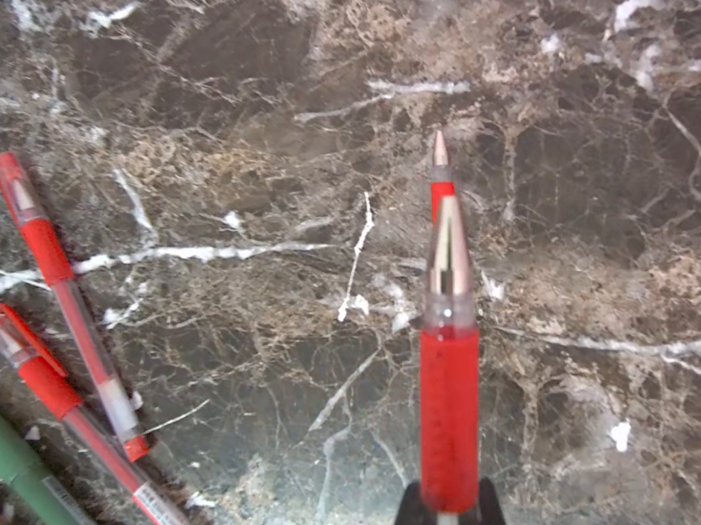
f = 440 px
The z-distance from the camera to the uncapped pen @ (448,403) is 8.6 cm.
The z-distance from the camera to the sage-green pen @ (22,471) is 24.0 cm.
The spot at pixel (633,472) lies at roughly 17.2 cm from the camera.
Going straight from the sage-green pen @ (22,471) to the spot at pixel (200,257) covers 11.5 cm.
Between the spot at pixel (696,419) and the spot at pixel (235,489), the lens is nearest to the spot at pixel (696,419).
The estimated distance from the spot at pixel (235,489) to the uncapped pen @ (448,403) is 16.6 cm.
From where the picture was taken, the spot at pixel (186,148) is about 22.9 cm away.
